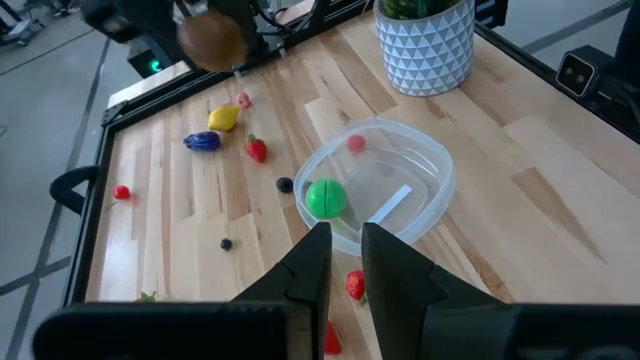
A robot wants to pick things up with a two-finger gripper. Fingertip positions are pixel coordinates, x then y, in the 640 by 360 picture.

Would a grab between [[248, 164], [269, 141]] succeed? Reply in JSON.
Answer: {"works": true}

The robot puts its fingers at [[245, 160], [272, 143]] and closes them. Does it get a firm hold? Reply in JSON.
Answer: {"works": true}

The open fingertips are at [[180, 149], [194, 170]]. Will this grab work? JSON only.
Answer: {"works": false, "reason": "misses"}

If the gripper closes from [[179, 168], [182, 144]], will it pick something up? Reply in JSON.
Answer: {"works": false, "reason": "misses"}

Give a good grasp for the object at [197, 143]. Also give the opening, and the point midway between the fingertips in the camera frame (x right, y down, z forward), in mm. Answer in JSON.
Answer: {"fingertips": [[184, 151], [226, 135]], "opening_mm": 84, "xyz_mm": [-210, -71, 577]}

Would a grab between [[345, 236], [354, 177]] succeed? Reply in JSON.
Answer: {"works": false, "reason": "slips"}

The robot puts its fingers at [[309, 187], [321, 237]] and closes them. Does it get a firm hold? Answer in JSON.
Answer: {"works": true}

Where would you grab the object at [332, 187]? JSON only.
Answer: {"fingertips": [[322, 235], [334, 178]]}

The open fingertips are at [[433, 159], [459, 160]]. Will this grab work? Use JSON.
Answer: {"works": true}

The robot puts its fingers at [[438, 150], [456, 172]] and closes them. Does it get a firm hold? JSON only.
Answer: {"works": false, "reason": "too_narrow"}

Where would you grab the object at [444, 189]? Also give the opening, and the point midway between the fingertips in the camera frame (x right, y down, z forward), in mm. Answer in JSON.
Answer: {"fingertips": [[429, 157], [453, 150]], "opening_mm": 31, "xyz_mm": [154, -38, 416]}

